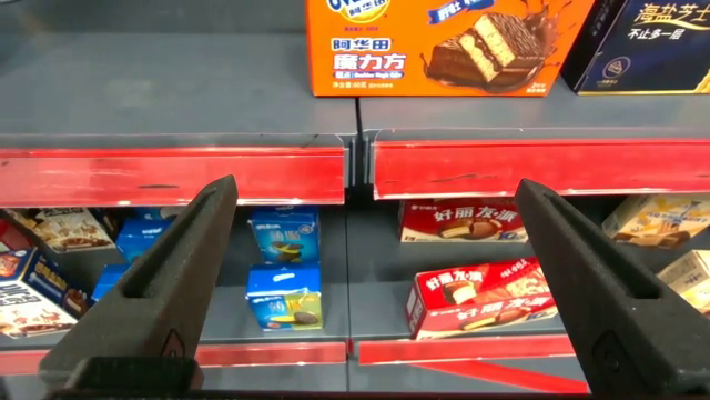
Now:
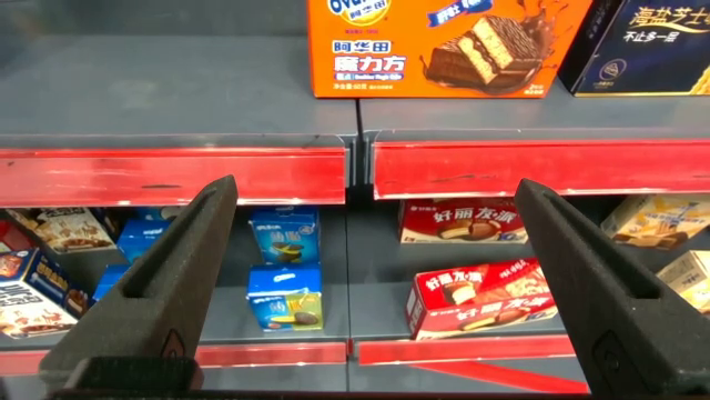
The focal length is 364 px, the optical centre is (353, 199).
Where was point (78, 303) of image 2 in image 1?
[76, 303]
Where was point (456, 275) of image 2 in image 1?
[456, 274]
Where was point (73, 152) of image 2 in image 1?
[69, 152]
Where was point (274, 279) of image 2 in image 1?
[274, 279]
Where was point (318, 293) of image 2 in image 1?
[318, 293]
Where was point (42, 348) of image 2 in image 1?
[42, 348]
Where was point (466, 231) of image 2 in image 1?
[467, 230]
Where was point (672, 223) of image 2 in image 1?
[675, 222]
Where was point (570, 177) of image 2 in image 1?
[571, 176]
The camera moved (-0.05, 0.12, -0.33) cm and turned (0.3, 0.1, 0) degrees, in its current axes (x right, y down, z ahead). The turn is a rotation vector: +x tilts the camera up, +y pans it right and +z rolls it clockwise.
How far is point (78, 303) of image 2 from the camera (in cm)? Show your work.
Same point in image 1: (76, 303)
Lens distortion: small
Without the rotation = (76, 303) rotated by (-0.3, -0.1, 0) degrees = (75, 305)
Disparity in x = 75 - 78 = -3 px, too small to triangulate
Depth by eye: about 53.5 cm
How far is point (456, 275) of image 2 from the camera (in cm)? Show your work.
Same point in image 1: (456, 274)
Lens distortion: small
Without the rotation = (456, 274) rotated by (-0.3, -0.1, 0) degrees = (455, 276)
Disparity in x = 455 - 456 = -1 px, too small to triangulate
Depth by eye: about 50.6 cm
